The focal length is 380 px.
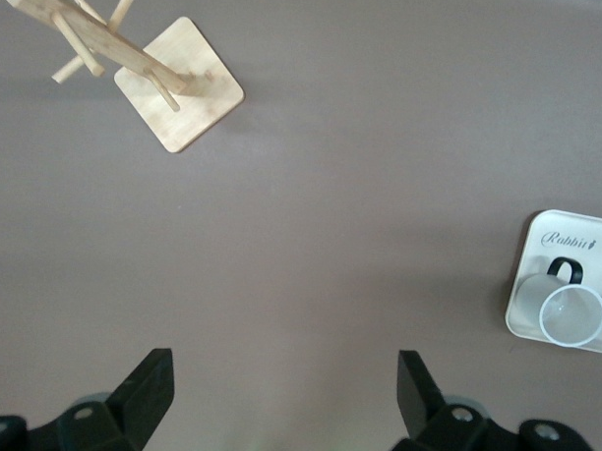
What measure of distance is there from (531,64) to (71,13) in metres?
0.62

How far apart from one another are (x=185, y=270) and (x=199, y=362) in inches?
6.76

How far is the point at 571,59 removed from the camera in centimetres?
58.3

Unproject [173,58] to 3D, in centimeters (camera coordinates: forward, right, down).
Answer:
(62.2, -20.7, -27.2)

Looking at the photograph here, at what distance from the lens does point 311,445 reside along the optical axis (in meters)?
0.70

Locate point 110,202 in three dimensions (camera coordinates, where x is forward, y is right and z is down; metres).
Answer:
(0.669, -0.332, -0.039)

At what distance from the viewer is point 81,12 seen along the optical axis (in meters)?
0.36

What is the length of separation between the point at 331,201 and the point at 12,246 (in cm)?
58.0

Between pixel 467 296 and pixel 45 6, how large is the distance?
666mm

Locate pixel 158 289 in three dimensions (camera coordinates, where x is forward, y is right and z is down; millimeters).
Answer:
(683, -253, 114)

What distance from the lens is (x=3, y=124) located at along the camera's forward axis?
664 mm

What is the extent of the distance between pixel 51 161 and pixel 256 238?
38.1 cm

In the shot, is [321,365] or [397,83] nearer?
[397,83]

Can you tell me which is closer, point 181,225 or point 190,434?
point 181,225

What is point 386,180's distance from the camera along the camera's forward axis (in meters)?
0.63

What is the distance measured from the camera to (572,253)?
2.032ft

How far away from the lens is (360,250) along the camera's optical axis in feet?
2.12

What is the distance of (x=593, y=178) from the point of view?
60.4 cm

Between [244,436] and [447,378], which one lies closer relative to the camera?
[447,378]

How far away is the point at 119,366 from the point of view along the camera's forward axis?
2.322 feet

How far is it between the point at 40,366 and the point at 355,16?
837mm

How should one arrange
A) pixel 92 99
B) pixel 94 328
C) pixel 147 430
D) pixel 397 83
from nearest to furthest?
pixel 147 430 < pixel 397 83 < pixel 92 99 < pixel 94 328

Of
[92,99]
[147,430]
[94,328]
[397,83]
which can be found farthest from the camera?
[94,328]
